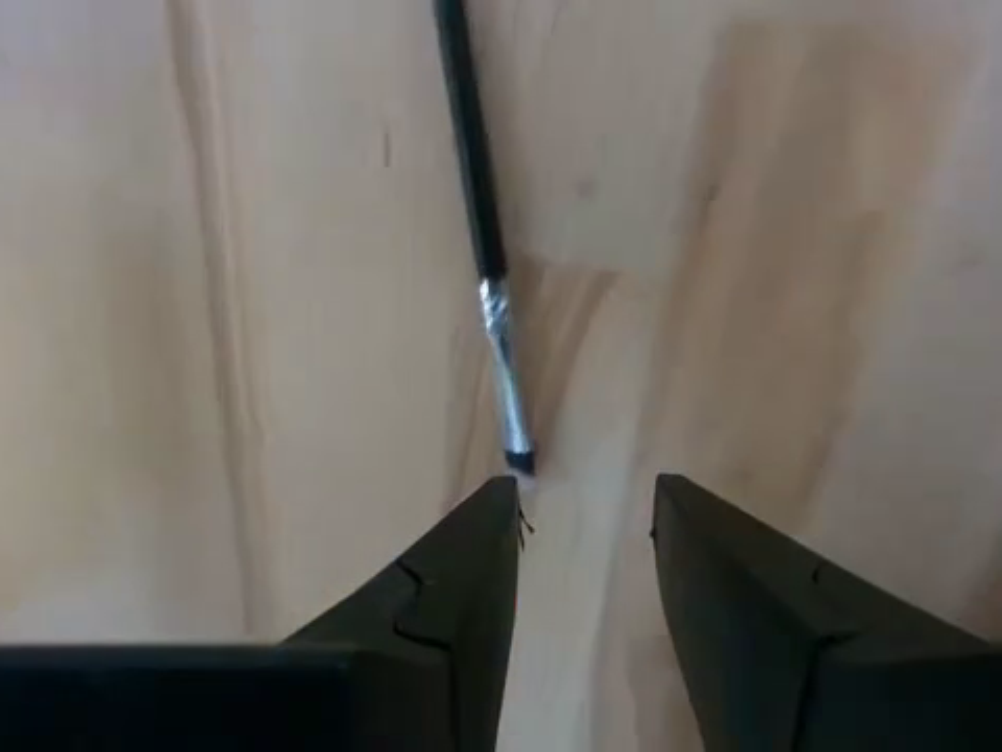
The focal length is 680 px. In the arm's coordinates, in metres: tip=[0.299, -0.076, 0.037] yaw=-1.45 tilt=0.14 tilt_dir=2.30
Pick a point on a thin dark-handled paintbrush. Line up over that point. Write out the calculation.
Thin dark-handled paintbrush: at (479, 220)
Where the gripper would land: (597, 381)
Offset right in the picture ≈ -0.025 m
Offset up in the picture ≈ 0.035 m
Picture right, in the arm's axes = (cos(yaw), sin(yaw)) = (cos(-1.45), sin(-1.45)) = (0.121, -0.993)
Picture up, in the arm's axes = (-sin(yaw), cos(yaw)) = (0.993, 0.121)
Move = offset right · picture right + offset up · picture up = -0.025 · (0.121, -0.993) + 0.035 · (0.993, 0.121) = (0.032, 0.029) m
Target = tip + move = (0.299, -0.076) + (0.032, 0.029) = (0.331, -0.047) m
Length of the move = √(0.032² + 0.029²) = 0.043 m
Lined up already (within 0.02 m)? 0.043 ≥ 0.02, so no
